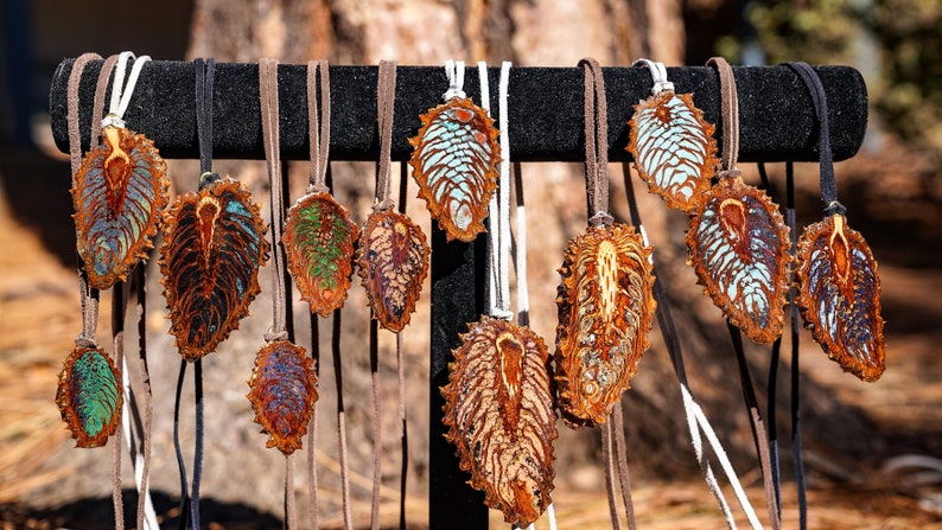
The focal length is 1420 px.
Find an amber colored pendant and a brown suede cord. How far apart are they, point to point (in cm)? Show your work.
Amber colored pendant: at (600, 320), depth ~ 50.6 cm
Brown suede cord: at (76, 165), depth ~ 51.8 cm
Gap across the image ~ 19.8 cm
Depth gap = 51.8 - 50.6 = 1.2 cm
Total distance = sqrt(gap across the image**2 + depth gap**2) = sqrt(19.8**2 + 1.2**2) = 19.8 cm
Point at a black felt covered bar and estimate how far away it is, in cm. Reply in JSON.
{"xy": [424, 89], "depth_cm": 52.9}
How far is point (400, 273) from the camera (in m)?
0.509
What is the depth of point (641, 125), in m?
0.523
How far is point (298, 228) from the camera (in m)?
0.511
